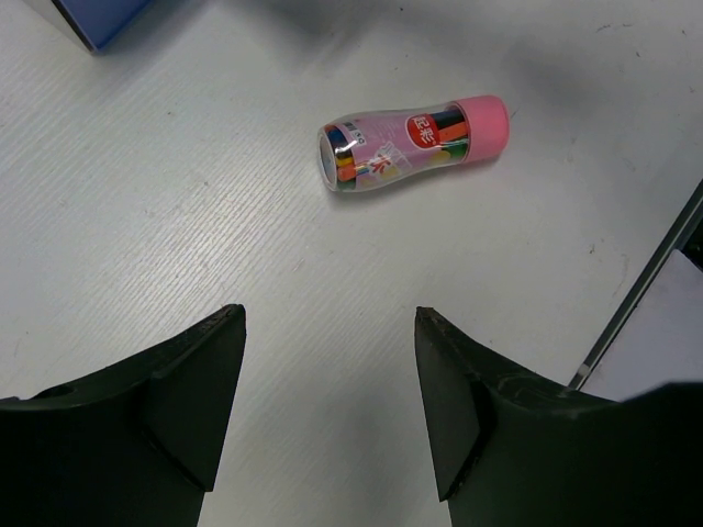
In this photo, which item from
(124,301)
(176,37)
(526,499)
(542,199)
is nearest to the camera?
(526,499)

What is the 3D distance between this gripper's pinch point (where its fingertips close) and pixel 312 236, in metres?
0.153

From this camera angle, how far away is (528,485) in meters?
0.061

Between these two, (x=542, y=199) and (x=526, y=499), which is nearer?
(x=526, y=499)

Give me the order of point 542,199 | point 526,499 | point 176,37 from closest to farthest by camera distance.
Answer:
point 526,499 < point 176,37 < point 542,199

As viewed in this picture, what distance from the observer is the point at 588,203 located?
1.090 ft

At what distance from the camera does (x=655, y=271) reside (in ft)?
1.102

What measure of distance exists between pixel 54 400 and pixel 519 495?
0.074m

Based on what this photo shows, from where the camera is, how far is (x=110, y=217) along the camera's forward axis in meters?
0.278

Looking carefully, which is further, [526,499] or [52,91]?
[52,91]

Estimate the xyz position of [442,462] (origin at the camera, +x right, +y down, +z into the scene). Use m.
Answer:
(0.025, 0.049, 0.108)

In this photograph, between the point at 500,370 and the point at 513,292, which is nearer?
the point at 500,370

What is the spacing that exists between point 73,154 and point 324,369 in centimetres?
21.7

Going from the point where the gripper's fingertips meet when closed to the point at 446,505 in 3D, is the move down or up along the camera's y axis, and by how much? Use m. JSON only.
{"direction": "down", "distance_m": 0.040}

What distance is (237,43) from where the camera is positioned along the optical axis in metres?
0.302

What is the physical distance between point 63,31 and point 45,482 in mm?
322

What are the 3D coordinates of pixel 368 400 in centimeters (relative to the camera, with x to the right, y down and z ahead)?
(1.7, 9.0, 29.2)

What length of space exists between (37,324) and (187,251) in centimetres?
10.0

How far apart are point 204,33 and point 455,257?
237 mm

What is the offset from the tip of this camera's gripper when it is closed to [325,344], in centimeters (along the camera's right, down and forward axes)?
(-0.7, 3.5, 14.2)

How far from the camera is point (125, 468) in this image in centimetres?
7.1

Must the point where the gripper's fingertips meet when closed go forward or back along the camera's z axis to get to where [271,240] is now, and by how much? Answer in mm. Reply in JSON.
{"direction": "forward", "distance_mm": 143}

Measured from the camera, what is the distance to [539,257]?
0.322 m

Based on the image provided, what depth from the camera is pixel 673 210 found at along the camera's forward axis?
0.344 meters

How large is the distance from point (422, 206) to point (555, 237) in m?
0.107

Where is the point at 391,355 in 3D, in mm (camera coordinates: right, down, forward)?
(33, 60, 298)

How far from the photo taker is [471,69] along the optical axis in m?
0.328
